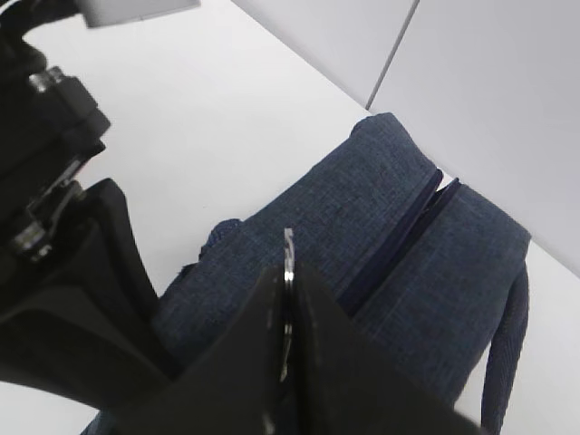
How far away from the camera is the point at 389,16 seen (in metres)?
0.510

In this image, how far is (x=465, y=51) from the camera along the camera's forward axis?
0.464 m

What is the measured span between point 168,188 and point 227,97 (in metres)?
0.155

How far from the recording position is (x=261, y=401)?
6.3 cm

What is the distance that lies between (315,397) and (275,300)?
0.032 m

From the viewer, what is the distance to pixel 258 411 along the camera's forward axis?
60 mm

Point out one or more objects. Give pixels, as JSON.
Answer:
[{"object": "zipper", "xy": [398, 244]}]

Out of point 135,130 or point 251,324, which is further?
point 135,130

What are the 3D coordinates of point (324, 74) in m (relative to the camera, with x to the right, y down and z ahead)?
(0.046, -0.177, 0.626)

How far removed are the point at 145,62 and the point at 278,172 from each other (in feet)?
0.721

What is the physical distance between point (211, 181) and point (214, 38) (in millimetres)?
250

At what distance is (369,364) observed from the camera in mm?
74

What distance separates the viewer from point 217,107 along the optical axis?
51.6 centimetres

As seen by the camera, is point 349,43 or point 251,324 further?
point 349,43

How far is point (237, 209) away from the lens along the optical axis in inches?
17.02

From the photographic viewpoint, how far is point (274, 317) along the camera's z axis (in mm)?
89

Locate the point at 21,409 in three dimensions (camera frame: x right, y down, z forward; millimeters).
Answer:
(-179, 138, 296)
